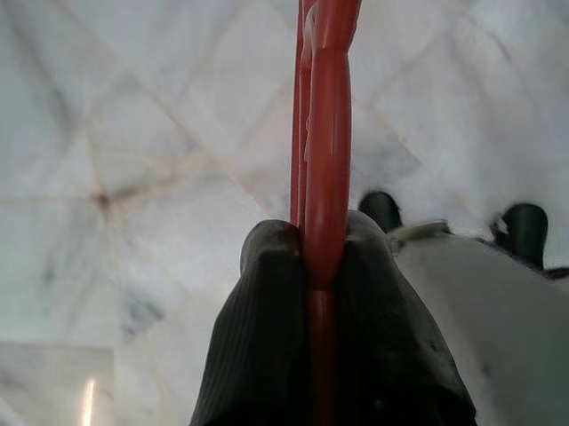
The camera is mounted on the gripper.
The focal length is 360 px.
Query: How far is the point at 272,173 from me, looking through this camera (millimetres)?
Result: 640
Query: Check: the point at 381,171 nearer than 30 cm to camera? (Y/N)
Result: N
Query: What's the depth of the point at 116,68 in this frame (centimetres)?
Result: 67.5
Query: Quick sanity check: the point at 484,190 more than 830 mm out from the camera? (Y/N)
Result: N
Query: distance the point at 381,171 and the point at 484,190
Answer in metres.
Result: 0.170
